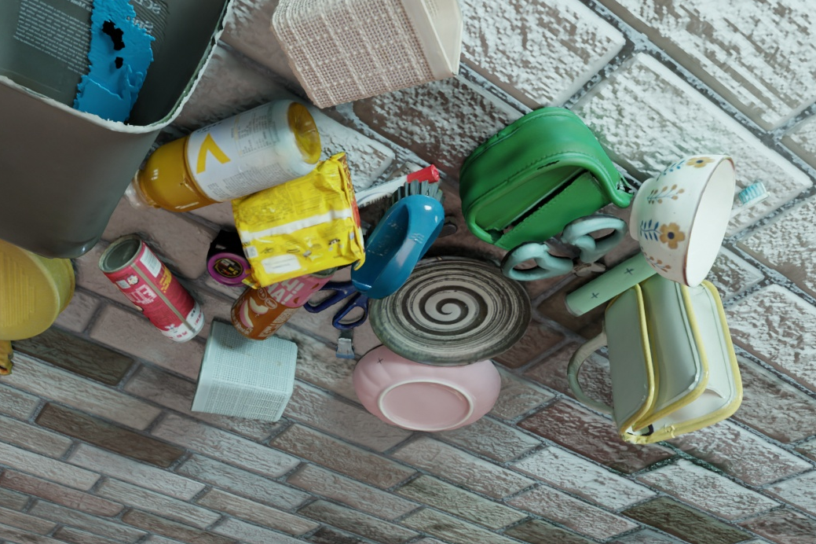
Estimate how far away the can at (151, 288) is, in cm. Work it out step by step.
Opposite edges: (110, 244), (199, 332)
Real size across the line of sight ~ 13.9 cm
Size in pixels = sqrt((199 - 110)**2 + (332 - 244)**2) = 125 px
Focal length ~ 720 px
Depth = focal length * real size / size in pixels = 720 * 13.9 / 125 = 80.1 cm
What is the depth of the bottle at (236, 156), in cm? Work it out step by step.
Opposite edges: (127, 195), (317, 127)
Real size across the line of sight ~ 18.0 cm
Size in pixels = sqrt((317 - 127)**2 + (195 - 127)**2) = 202 px
Depth = focal length * real size / size in pixels = 720 * 18.0 / 202 = 64.2 cm
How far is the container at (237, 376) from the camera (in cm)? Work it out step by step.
Opposite edges: (201, 364), (293, 385)
Real size across the line of sight ~ 11.6 cm
Size in pixels = sqrt((293 - 201)**2 + (385 - 364)**2) = 94 px
Depth = focal length * real size / size in pixels = 720 * 11.6 / 94 = 88.9 cm
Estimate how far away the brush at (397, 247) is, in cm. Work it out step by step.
Opposite edges: (436, 182), (366, 296)
Real size across the line of sight ~ 12.6 cm
Size in pixels = sqrt((436 - 366)**2 + (296 - 182)**2) = 134 px
Depth = focal length * real size / size in pixels = 720 * 12.6 / 134 = 67.7 cm
